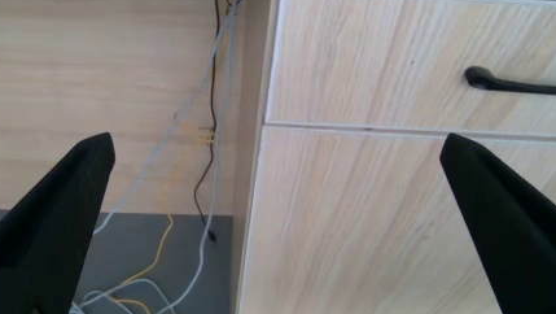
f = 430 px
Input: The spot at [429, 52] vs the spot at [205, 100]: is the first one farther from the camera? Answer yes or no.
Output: no
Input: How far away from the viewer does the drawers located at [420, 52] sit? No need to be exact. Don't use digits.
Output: three hundred thirty-six millimetres
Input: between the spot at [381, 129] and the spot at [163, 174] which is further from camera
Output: the spot at [163, 174]
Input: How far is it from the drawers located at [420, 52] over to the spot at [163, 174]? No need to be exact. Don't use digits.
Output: eight hundred millimetres
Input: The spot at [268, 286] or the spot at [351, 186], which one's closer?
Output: the spot at [351, 186]
